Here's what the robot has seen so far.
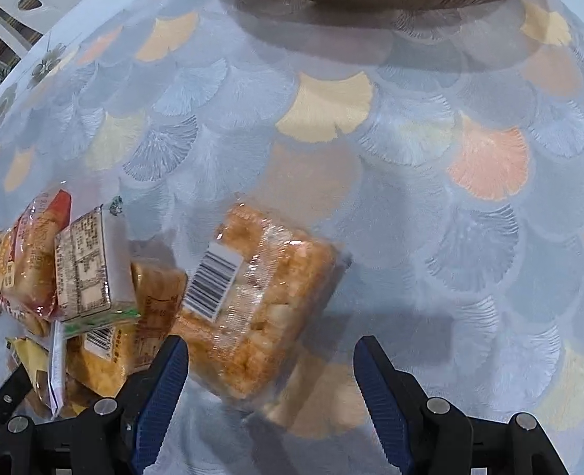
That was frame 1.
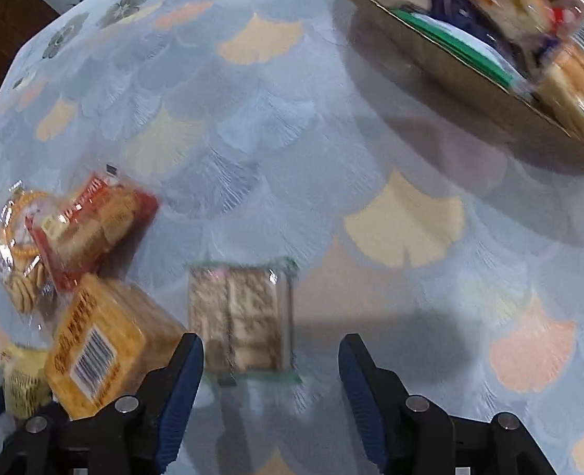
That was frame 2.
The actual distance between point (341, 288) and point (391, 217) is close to 3.9 cm.
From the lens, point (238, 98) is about 17.2 cm away.
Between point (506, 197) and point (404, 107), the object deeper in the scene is point (404, 107).
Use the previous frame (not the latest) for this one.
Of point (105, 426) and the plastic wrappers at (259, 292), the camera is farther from the plastic wrappers at (259, 292).
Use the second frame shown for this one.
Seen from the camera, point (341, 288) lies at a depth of 13.9 cm.
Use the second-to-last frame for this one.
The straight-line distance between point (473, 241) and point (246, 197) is 11.4 cm.
